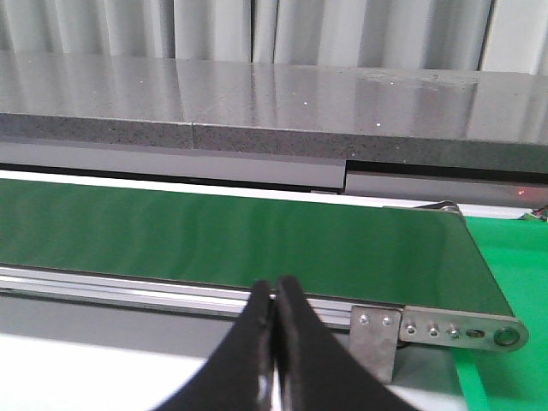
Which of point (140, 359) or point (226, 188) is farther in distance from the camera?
point (226, 188)

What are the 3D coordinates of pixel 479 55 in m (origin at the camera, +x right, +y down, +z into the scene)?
(0.524, -0.354, 1.073)

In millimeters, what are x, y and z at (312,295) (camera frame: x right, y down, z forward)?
(30, 72, 303)

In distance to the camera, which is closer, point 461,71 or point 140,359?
point 140,359

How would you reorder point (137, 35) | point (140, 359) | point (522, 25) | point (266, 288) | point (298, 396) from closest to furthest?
1. point (298, 396)
2. point (266, 288)
3. point (140, 359)
4. point (522, 25)
5. point (137, 35)

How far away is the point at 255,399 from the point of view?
0.06m

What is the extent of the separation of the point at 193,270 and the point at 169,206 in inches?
4.49

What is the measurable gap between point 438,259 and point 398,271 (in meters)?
0.04

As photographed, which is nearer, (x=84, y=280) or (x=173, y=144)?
(x=84, y=280)

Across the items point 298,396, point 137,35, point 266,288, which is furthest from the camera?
point 137,35

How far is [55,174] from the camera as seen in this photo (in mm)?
675

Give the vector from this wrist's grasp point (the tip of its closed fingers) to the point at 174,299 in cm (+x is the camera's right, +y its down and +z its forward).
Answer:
(-7.6, 4.6, 20.0)

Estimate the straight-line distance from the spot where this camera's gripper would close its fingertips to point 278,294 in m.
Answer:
0.02

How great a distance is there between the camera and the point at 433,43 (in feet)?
3.67

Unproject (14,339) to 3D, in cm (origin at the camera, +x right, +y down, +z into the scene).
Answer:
(-21.4, 12.0, 35.6)

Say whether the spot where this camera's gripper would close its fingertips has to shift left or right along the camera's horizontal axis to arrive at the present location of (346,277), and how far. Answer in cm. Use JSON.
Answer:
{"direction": "right", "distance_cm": 5.4}

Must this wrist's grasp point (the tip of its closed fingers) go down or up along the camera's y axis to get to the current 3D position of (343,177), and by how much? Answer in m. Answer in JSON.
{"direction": "up", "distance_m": 0.058}

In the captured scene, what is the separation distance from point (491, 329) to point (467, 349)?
33 millimetres

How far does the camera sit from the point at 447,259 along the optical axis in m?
0.35

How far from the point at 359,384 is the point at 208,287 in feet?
0.83

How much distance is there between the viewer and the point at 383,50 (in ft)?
3.81

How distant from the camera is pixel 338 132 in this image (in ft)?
1.88

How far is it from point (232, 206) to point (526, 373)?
0.28 m

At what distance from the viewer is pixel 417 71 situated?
1042 millimetres

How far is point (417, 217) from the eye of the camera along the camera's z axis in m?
0.41

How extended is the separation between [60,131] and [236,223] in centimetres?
38.9

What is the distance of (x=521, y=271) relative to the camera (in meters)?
0.45
